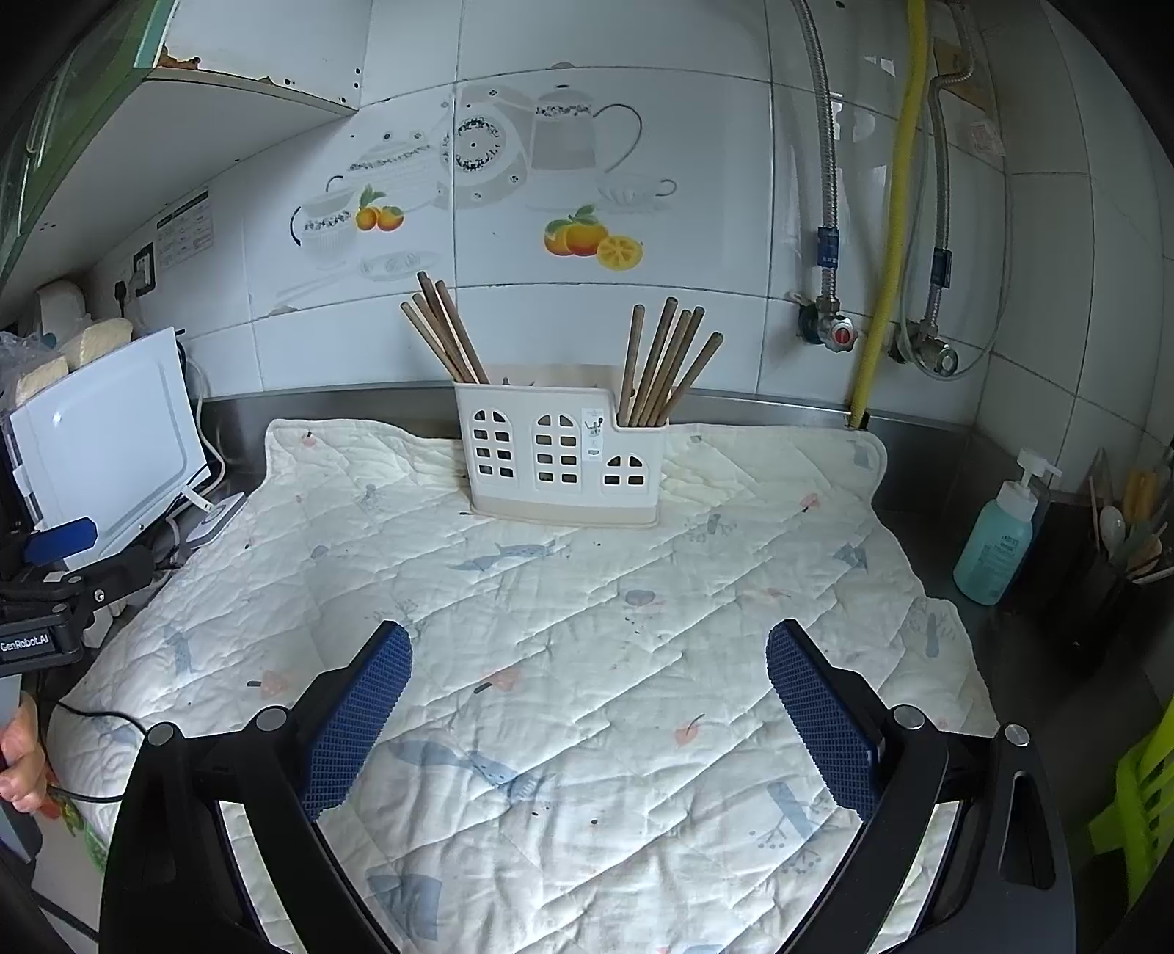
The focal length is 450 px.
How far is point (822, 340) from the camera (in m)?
0.37
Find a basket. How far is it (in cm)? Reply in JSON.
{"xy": [548, 455], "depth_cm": 40.7}
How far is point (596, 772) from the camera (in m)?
0.22
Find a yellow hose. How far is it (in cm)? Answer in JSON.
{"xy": [894, 286], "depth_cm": 34.6}
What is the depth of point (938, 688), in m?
0.24
